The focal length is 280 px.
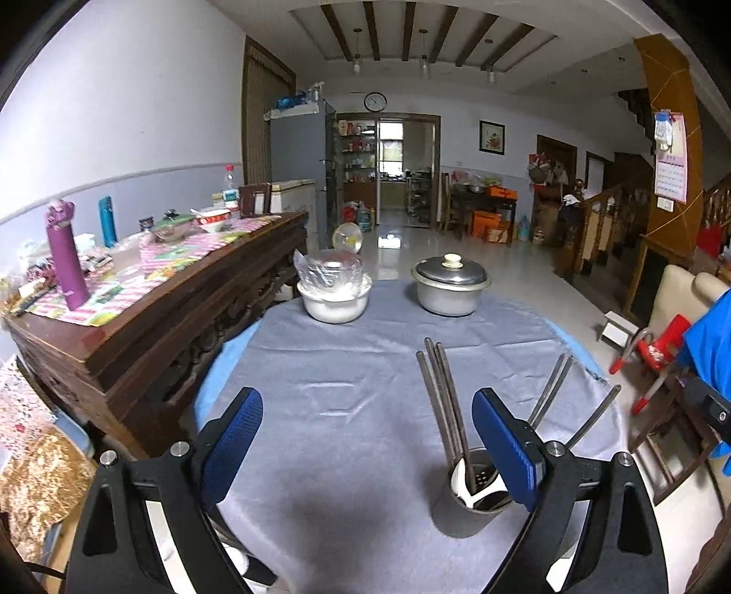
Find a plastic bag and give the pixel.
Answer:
(336, 293)

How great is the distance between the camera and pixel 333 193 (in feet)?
10.733

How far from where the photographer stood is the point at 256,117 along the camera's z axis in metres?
2.266

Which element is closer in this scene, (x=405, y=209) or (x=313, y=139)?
(x=313, y=139)

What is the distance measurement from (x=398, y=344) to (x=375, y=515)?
14.90 inches

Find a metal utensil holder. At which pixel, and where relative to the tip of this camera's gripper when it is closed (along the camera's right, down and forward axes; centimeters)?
[462, 512], offset (9.3, 15.4, 7.5)

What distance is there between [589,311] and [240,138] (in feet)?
11.974

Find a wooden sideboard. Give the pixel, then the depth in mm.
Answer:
(151, 315), 343 mm

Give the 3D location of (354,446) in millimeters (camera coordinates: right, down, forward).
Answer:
(-15, 194, 378)

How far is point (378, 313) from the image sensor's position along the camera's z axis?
28.96 inches

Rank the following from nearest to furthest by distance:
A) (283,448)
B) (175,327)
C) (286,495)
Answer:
(286,495) → (283,448) → (175,327)

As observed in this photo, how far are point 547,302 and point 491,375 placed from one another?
7.243 ft

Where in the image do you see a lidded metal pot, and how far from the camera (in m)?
(450, 286), 0.657 m

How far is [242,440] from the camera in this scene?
9.2cm

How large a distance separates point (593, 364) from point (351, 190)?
15.461 ft

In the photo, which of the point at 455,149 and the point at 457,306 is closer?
the point at 457,306

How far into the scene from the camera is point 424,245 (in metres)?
3.663

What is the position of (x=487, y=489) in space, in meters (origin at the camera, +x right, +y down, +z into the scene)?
(0.128, 0.184, 0.230)

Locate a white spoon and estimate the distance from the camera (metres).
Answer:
[462, 482], 0.222 metres

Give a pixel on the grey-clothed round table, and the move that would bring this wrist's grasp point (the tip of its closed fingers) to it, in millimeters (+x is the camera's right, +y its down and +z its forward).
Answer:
(347, 379), offset (-31, 88, 378)

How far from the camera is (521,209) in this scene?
425.8 cm

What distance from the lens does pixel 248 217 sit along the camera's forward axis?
107.0 centimetres

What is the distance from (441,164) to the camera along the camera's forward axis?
4.168 metres
